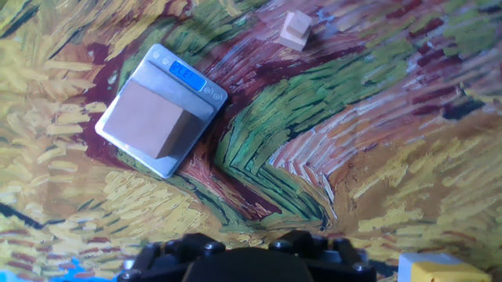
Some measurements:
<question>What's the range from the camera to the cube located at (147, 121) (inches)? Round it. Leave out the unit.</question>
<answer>14</answer>
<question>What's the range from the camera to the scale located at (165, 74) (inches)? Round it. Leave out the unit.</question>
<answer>16</answer>
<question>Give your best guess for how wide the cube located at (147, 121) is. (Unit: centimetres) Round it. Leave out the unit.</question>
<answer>7</answer>
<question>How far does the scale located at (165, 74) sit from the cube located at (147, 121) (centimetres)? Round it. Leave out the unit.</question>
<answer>9</answer>
